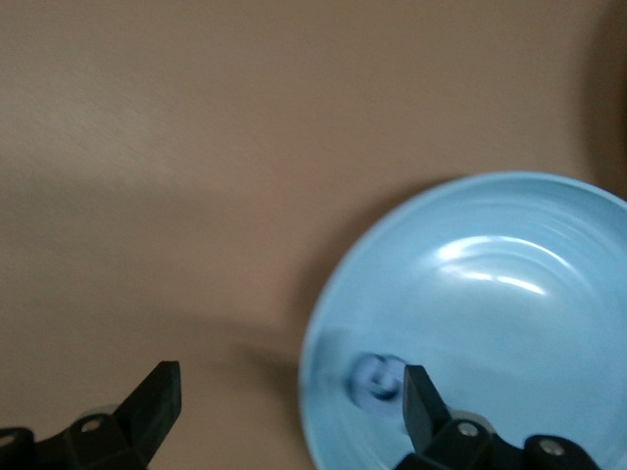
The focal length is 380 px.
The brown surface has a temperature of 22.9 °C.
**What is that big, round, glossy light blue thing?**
A plate

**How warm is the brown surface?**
The brown surface is at 22.9 °C.

**So how far away from us is the spot @ 377,378 in this picture? Roughly is fine.**
19 centimetres

**How much distance separates the camera from point 542,155? Roughly is fine.**
20 centimetres

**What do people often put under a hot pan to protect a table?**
A trivet

**Point 377,124 is how far from the camera? Roughly is fine.**
20 centimetres

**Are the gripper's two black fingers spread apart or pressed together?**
The gripper's fingers are spread apart.

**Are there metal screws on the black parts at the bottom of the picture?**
Yes, there are metal screws on the black parts.

